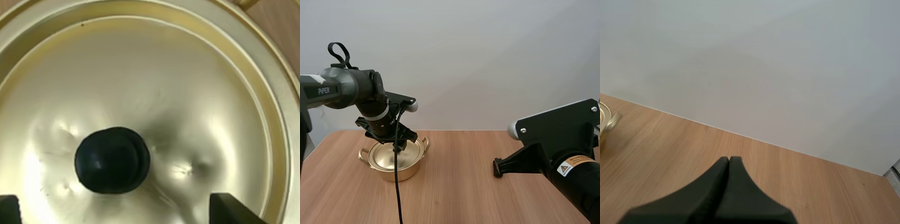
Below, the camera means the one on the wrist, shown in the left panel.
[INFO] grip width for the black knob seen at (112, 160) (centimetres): 3.0
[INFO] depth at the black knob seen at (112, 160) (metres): 0.138
